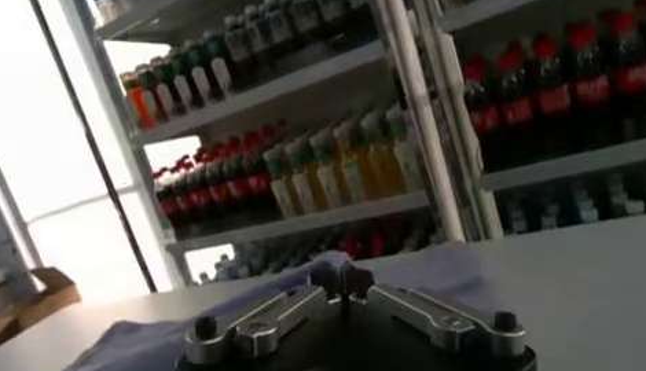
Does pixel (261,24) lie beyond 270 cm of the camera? no
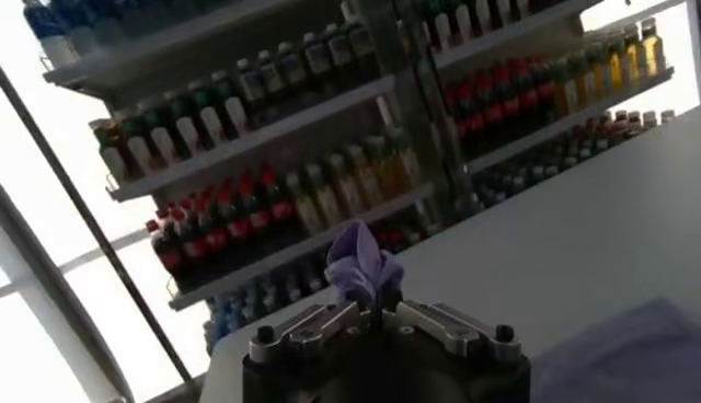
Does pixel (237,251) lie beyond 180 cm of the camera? no
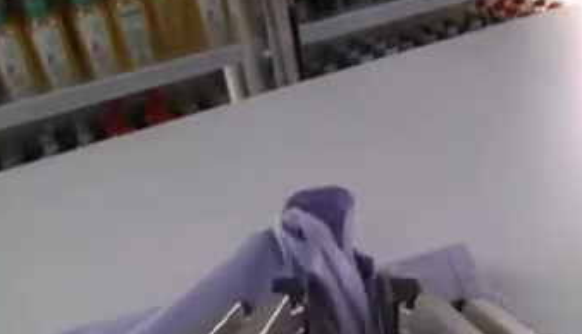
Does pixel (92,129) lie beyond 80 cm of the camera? yes
